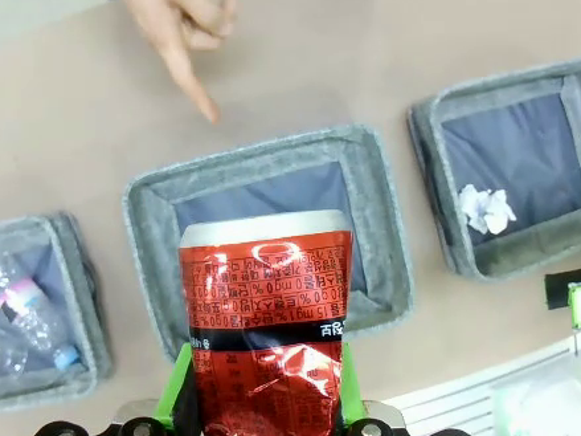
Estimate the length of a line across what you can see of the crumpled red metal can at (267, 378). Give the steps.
Real size ≈ 3.8 cm
Edge pixels: (198, 386), (341, 370)
Size in pixels = sqrt((341 - 198)^2 + (386 - 370)^2) = 144 px
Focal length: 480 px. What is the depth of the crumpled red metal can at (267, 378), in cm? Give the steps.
Distance from the camera = focal length * real size / size in pixels = 480 * 3.8 / 144 = 12.7 cm
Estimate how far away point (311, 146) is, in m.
0.554
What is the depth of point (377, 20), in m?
0.549
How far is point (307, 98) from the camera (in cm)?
56.3
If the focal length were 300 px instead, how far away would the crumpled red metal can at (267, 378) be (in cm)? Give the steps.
Distance from the camera = focal length * real size / size in pixels = 300 * 3.8 / 144 = 7.9 cm
